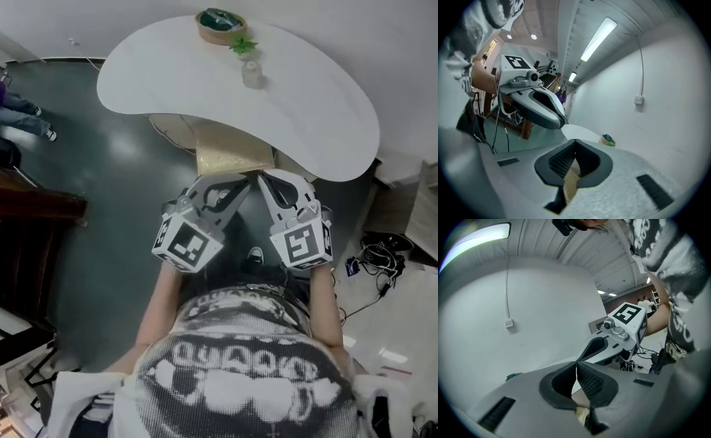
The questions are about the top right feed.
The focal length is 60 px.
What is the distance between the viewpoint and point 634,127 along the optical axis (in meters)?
0.516

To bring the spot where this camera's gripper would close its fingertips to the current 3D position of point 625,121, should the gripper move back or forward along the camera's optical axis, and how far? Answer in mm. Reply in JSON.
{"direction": "forward", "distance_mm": 538}

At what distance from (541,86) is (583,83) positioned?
3.354 metres

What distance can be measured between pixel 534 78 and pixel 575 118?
2.504m

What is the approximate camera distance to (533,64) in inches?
104.60

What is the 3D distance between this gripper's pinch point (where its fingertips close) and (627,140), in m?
0.766

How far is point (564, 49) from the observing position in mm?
1430

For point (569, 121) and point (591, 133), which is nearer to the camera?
point (591, 133)

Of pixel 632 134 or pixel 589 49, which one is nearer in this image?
pixel 632 134

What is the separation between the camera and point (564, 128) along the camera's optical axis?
2.594 ft

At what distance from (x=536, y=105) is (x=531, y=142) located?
1.669 metres

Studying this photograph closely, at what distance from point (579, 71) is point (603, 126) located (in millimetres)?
2767

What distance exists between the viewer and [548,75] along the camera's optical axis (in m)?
4.673

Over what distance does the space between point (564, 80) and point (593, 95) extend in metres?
3.354

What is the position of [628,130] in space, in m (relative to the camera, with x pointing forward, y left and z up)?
(0.563, -0.589, -0.244)

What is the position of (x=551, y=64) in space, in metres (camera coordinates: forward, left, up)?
(4.794, 2.083, 3.751)

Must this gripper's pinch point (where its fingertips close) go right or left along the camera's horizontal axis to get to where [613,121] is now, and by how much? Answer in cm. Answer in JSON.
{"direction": "right", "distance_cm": 54.9}

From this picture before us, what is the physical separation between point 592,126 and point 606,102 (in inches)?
22.21

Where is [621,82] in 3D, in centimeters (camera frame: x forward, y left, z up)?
(86.2, -74.8, 41.1)

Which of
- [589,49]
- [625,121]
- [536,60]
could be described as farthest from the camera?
[536,60]

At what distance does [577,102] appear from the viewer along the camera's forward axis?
9.629 ft

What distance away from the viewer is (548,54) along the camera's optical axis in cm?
342.4

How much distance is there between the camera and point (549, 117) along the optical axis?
8.8cm

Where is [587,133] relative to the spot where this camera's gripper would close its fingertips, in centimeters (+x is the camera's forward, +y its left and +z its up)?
(77.6, -19.2, -31.9)

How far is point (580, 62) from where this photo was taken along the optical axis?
7.050 ft

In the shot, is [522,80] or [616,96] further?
[616,96]

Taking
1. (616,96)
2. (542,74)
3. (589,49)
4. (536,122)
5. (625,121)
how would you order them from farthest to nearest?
(542,74) → (589,49) → (616,96) → (625,121) → (536,122)
